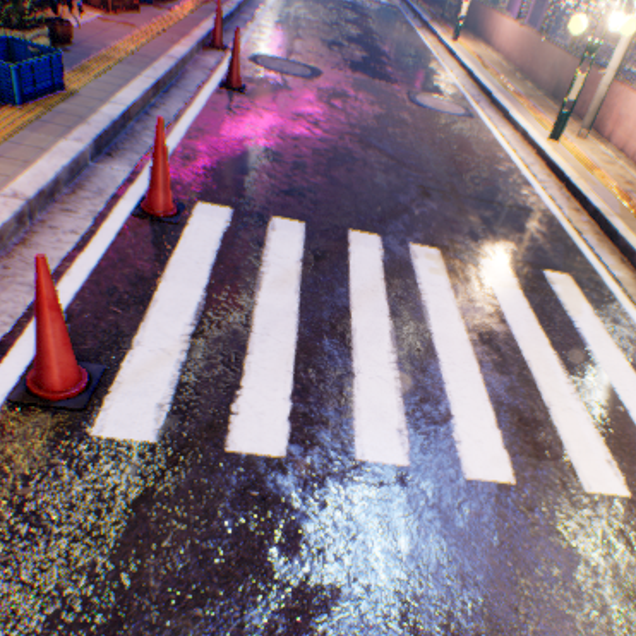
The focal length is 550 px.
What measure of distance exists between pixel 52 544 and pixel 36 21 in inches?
287

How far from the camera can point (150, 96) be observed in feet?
25.5

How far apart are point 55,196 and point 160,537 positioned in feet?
11.7

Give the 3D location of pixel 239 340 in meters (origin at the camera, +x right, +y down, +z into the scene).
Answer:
(-0.54, 0.18, 4.00)

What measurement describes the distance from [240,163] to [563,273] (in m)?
3.95

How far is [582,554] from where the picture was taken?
2901mm

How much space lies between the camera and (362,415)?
356cm

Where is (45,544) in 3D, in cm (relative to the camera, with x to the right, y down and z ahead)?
(-121, 103, 252)

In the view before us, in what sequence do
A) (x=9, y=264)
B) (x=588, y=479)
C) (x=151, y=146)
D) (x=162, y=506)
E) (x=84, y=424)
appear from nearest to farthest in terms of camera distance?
(x=162, y=506) → (x=84, y=424) → (x=588, y=479) → (x=9, y=264) → (x=151, y=146)

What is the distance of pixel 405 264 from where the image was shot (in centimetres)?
546

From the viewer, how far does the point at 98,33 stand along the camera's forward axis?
9482 mm

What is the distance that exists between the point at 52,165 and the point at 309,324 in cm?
281

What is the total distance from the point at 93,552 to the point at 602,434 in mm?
3393

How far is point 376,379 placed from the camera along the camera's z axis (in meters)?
3.90

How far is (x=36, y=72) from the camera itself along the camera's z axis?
635 centimetres

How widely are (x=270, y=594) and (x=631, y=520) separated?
90.9 inches

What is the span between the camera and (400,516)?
2.93m

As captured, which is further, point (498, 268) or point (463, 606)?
point (498, 268)

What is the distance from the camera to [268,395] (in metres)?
3.58

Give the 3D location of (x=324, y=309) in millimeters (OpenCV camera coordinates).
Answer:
(79, -53, 4530)

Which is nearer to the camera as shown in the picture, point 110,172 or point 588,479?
point 588,479

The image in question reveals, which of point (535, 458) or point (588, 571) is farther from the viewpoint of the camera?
point (535, 458)

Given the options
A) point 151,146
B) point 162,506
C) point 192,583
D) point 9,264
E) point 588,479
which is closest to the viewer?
point 192,583
